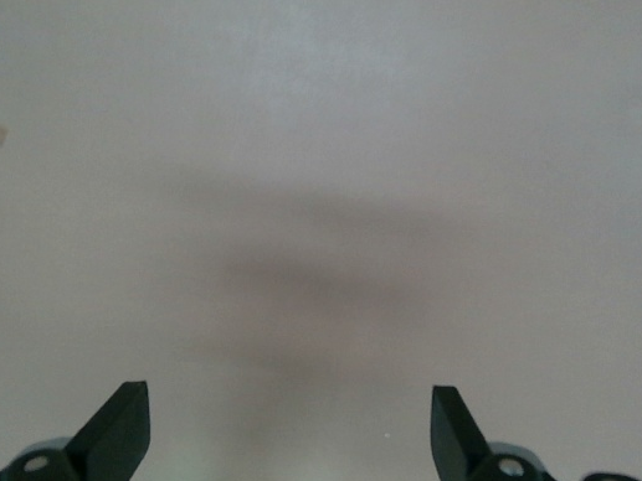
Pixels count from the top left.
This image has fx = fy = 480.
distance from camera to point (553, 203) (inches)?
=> I'd say 23.1 inches.
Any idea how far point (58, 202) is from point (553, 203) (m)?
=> About 0.602 metres.
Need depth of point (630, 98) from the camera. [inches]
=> Depth: 21.8 inches.
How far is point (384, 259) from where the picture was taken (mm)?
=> The depth is 602 millimetres.
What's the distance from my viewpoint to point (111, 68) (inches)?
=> Point (111, 68) sits about 21.2 inches away.
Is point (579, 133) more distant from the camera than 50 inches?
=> no
